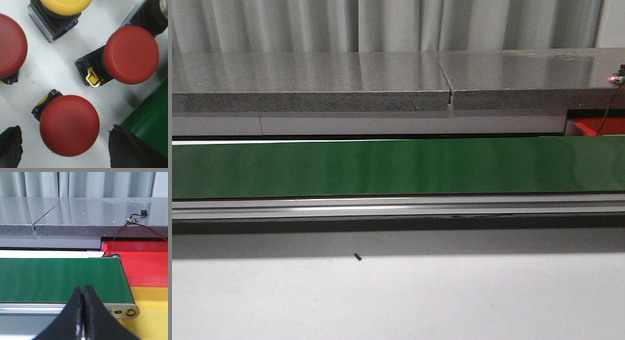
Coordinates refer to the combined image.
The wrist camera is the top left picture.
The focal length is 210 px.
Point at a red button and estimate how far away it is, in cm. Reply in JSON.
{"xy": [69, 124], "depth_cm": 12.9}
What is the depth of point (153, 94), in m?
0.155
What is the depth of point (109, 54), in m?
0.135
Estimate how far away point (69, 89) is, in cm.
20.5
